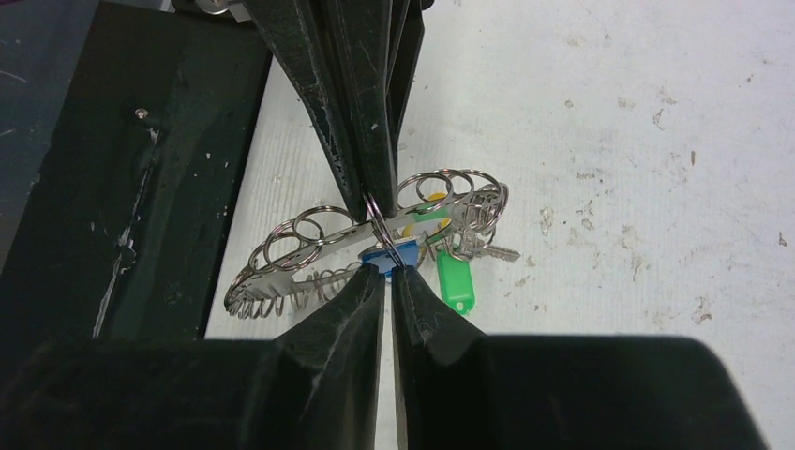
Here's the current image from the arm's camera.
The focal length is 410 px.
Prompt: What's the lateral misalignment of the green tag at (454, 269) relative to the jaws, in meters? No need to be exact.
Response: Right 0.05 m

Prompt: What forward advance puts the fingertips level with the green tag at (454, 269), in meters? No need to be exact.
Response: 0.08 m

